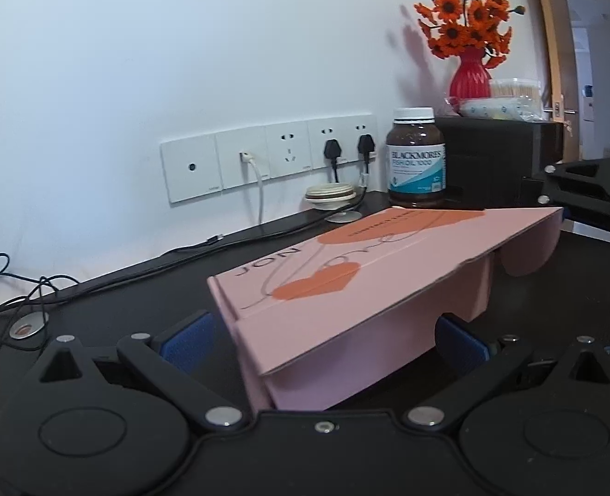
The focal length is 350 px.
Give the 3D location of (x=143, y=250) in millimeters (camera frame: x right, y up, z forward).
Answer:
(-241, -6, 474)

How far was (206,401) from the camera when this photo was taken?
0.066 m

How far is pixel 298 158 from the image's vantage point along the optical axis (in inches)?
23.02

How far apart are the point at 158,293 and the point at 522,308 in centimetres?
37.5

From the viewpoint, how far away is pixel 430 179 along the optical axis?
508 mm

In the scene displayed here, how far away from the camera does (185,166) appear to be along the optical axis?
481 millimetres

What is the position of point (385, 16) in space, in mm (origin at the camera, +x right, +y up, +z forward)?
(172, 510, 622)

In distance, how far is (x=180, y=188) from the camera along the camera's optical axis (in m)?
0.485

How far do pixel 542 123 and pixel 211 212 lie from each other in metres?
0.564

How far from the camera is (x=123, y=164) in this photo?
43.0cm

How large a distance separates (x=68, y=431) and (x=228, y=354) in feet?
0.712

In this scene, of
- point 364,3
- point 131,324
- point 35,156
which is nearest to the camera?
point 131,324

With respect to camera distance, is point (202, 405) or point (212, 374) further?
point (212, 374)

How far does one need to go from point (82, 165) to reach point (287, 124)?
1.114ft

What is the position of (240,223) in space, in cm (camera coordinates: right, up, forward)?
(-10.6, 4.0, 55.6)

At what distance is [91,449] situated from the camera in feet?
0.139

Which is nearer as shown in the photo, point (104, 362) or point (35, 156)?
point (104, 362)

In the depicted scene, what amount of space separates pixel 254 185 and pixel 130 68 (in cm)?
27.5

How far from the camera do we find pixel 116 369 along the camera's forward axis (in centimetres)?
8.5

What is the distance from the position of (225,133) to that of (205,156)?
0.047 metres

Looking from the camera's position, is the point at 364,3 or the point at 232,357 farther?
the point at 364,3

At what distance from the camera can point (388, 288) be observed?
151 mm

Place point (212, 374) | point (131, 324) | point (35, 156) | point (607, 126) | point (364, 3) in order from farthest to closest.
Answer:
1. point (607, 126)
2. point (364, 3)
3. point (35, 156)
4. point (131, 324)
5. point (212, 374)
